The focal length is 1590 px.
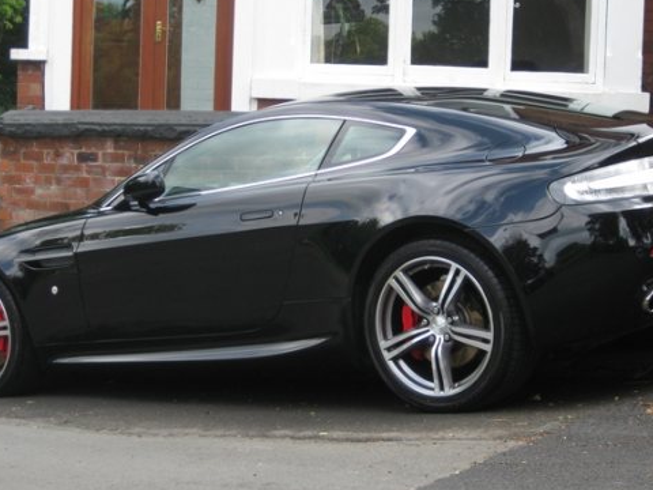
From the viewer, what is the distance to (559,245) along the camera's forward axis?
6730 millimetres

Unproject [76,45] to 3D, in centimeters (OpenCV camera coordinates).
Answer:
(-226, -180, 1443)

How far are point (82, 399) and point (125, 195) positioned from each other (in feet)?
3.84

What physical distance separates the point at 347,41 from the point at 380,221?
736cm

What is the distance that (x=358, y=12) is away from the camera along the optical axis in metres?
14.2

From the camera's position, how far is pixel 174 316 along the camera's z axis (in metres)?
7.83

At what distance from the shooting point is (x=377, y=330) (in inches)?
281

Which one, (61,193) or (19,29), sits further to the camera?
(19,29)

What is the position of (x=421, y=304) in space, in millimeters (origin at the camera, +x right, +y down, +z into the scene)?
(418, 261, 7017)

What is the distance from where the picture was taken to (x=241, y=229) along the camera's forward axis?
7585 millimetres

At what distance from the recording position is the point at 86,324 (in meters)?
8.18

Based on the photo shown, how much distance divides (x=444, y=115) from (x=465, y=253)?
2.76ft

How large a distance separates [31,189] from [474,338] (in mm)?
6809

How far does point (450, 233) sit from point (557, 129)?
703mm

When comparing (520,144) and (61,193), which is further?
(61,193)

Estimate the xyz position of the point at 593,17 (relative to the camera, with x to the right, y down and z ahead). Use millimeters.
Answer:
(2360, -2012, 13982)

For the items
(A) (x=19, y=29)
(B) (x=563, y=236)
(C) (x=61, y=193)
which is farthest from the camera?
(A) (x=19, y=29)

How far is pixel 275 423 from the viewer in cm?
733

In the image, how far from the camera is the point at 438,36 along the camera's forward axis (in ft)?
46.7

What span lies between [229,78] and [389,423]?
774 cm

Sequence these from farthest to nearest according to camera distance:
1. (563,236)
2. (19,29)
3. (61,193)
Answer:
(19,29) > (61,193) > (563,236)

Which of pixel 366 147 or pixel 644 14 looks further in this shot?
pixel 644 14

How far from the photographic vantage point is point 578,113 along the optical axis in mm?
7702
